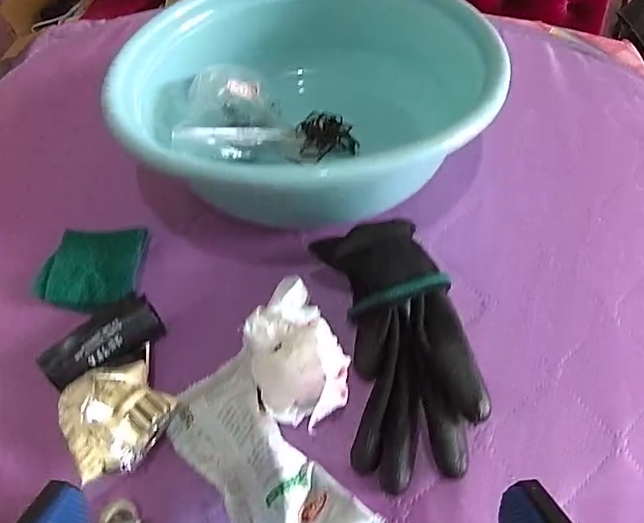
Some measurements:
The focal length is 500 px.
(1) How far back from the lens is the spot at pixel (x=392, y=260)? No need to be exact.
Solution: 0.27 meters
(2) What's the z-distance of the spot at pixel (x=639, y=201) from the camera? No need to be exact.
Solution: 0.34 meters
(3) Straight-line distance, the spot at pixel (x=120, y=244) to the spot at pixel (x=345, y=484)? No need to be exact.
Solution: 0.22 meters
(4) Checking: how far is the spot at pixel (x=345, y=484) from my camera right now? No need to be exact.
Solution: 0.25 meters
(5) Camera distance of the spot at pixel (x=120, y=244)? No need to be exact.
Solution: 0.34 meters
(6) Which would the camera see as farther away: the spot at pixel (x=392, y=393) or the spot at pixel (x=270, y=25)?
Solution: the spot at pixel (x=270, y=25)
